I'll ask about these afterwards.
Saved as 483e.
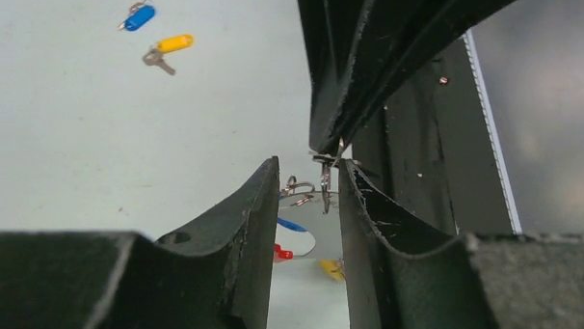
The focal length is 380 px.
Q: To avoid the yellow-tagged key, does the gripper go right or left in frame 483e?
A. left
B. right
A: B.
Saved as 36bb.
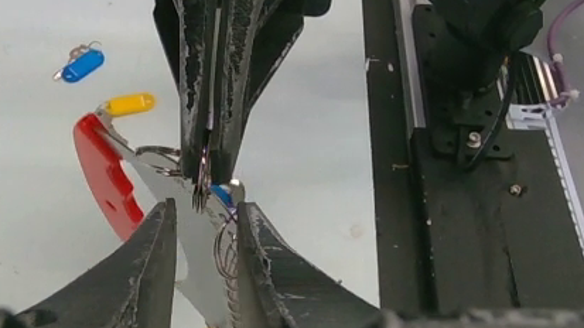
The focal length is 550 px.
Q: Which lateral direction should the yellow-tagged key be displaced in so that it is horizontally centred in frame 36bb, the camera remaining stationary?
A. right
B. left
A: A.
